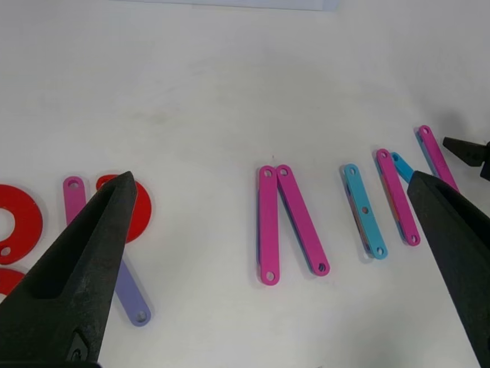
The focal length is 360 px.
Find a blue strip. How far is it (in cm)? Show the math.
Position in the image: (373, 241)
Endpoints: (346, 165), (379, 259)
Size in pixels = sqrt((379 - 346)**2 + (259 - 165)**2) = 100 px
Physical size ~ 11.6 cm
Depth = focal length * physical size / size in pixels = 360 * 11.6 / 100 = 41.8 cm
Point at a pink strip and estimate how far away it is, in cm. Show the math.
Position in the image: (396, 201)
Endpoints: (379, 149), (415, 245)
Size in pixels = sqrt((415 - 379)**2 + (245 - 149)**2) = 103 px
Physical size ~ 12.8 cm
Depth = focal length * physical size / size in pixels = 360 * 12.8 / 103 = 44.7 cm
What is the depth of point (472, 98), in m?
0.579
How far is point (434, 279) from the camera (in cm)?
43.3
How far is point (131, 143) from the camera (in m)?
0.370
